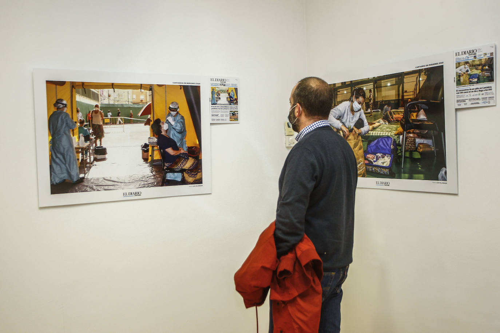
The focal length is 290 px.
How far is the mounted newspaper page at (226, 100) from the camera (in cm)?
180.5
